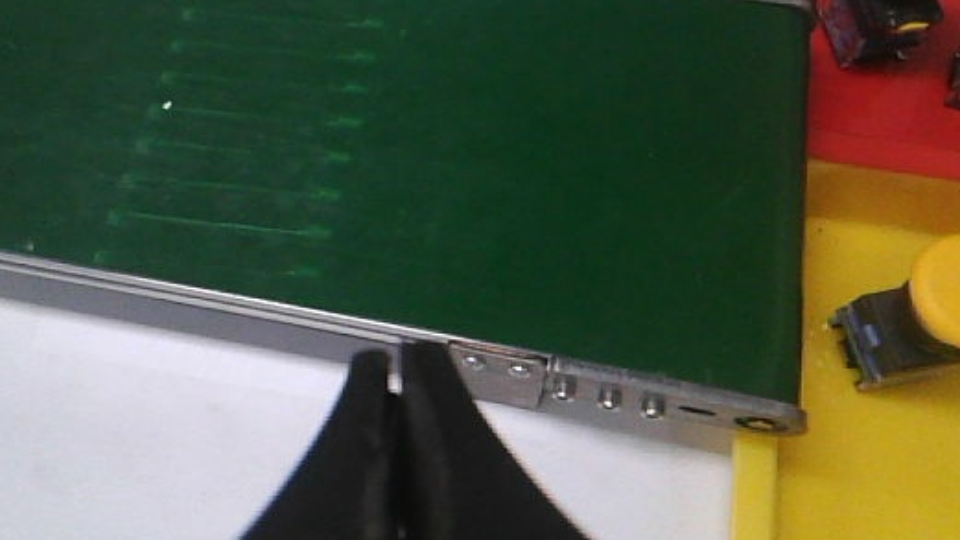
**Question:** What about the green conveyor belt at x=548, y=164, within 50 centimetres of the jaw tips? True or false?
**Answer:** True.

**Question:** How should I move, left or right, to get my gripper in line with the yellow tray at x=859, y=513?
**Answer:** right

**Question:** How far does the arm still need to advance before the fingertips are even with the yellow tray at x=859, y=513? Give it in centimetres. Leave out the unit.
**Answer:** 16.9

